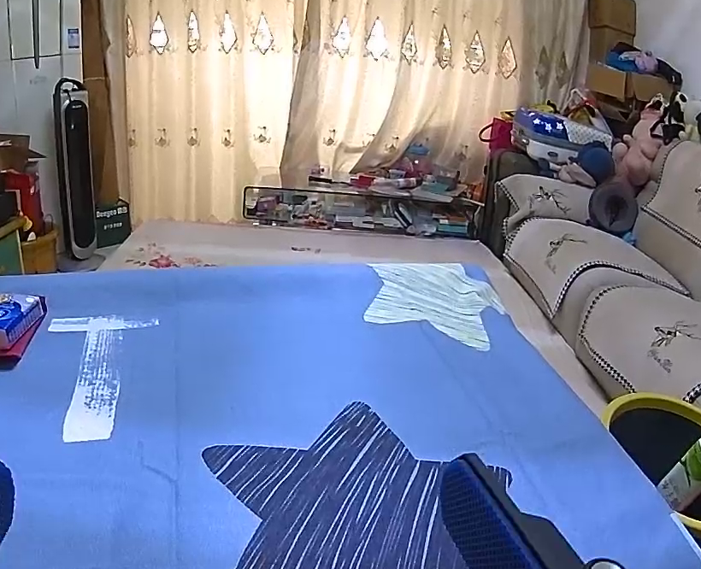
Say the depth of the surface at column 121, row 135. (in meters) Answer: 2.81 m from the camera.
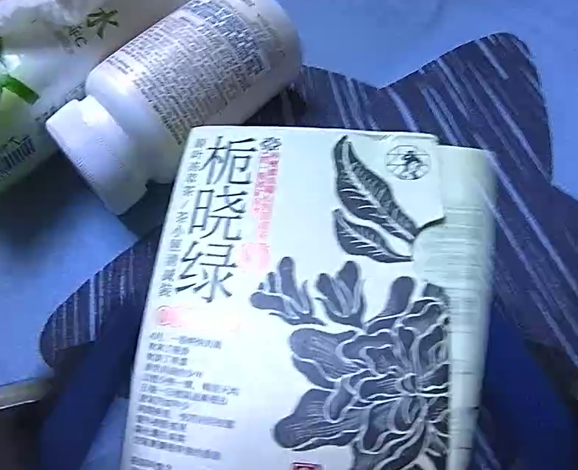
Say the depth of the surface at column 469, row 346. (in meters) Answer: 0.10 m from the camera.
